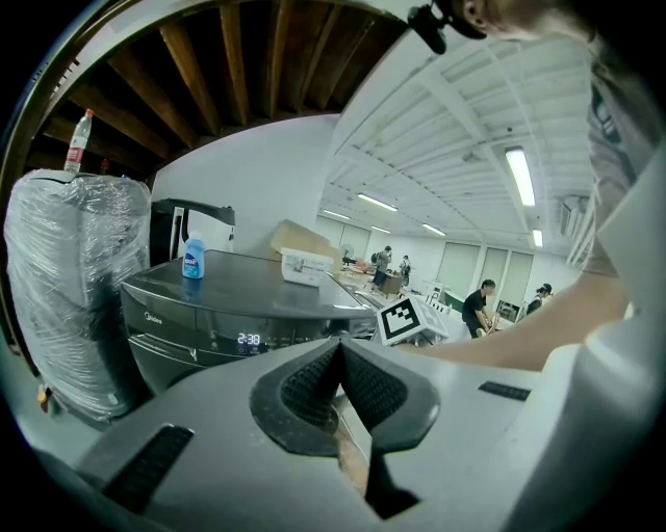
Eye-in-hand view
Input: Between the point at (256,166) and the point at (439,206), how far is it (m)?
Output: Roughly 3.53 m.
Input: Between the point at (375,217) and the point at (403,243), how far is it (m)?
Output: Roughly 1.39 m.
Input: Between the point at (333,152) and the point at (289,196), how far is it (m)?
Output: Roughly 1.10 m.
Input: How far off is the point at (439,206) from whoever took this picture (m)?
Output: Roughly 3.00 m.
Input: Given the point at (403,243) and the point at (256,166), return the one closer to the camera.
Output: The point at (256,166).
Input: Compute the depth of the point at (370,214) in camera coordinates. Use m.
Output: Roughly 4.92 m.
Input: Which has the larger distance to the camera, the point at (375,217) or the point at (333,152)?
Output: The point at (375,217).
